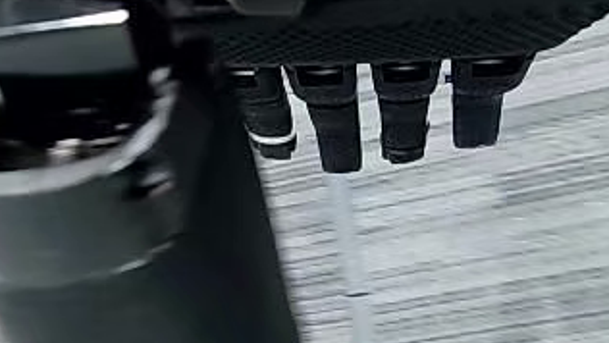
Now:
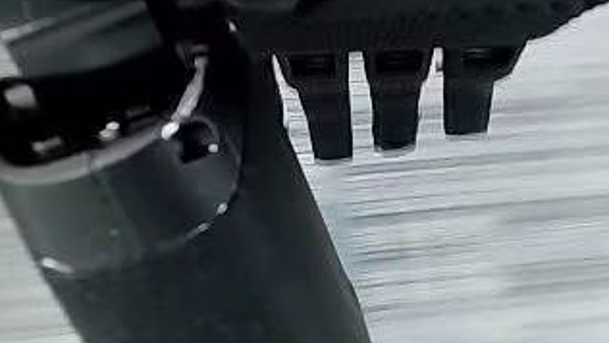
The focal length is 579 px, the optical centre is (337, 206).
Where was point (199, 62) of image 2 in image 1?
on the gripper
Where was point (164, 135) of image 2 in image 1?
moved
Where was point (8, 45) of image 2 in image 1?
on the gripper
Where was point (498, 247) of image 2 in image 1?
[494, 153]
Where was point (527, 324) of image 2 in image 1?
[528, 233]
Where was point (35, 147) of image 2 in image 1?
on the gripper
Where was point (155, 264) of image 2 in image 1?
on the gripper
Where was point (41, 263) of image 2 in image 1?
on the gripper
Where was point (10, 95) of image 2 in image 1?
on the gripper
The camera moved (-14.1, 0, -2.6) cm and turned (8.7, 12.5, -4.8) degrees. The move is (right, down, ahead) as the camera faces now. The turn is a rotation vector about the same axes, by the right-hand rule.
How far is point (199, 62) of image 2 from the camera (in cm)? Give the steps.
Same point in image 1: it moves with the camera, so can't triangulate
Estimated depth: about 6.4 cm
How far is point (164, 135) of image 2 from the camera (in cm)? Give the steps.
Same point in image 1: it moved, so can't triangulate
Estimated depth: about 6.2 cm
